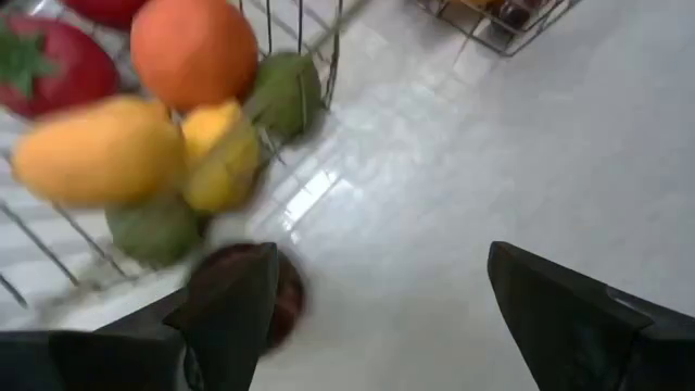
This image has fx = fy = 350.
What lateral and vertical jog brings the TCP onto the line toward the yellow lemon at pixel (223, 158) in inches? Positive means right and up.
Answer:
[-3.3, 0.4]
if the hand moves 2 inches straight ahead, does it still fall short of the yellow lemon at pixel (223, 158)
Answer:
yes
